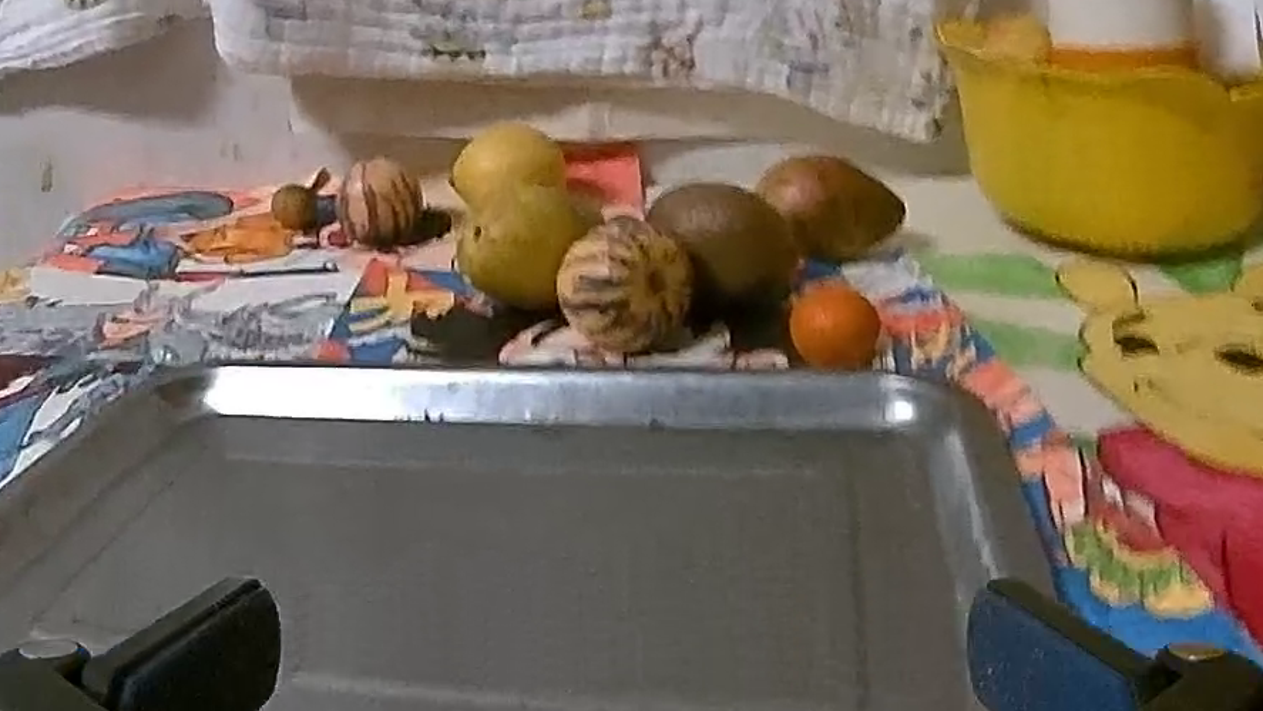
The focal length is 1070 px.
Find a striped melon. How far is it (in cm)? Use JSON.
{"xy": [622, 284], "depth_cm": 40.4}
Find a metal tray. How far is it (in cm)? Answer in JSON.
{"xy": [647, 593], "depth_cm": 27.3}
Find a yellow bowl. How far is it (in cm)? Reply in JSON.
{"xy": [1112, 163], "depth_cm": 45.7}
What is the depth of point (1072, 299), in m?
0.46
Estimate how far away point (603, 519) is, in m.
0.31
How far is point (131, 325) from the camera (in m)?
0.47
